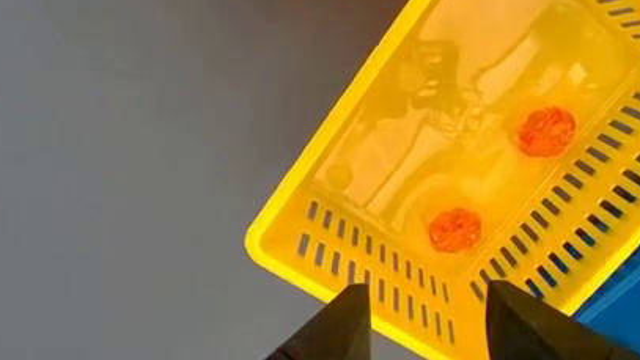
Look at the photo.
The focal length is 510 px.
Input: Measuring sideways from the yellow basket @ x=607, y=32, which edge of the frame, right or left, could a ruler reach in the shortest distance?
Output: Right
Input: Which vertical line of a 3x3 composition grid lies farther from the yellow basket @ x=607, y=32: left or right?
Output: Left
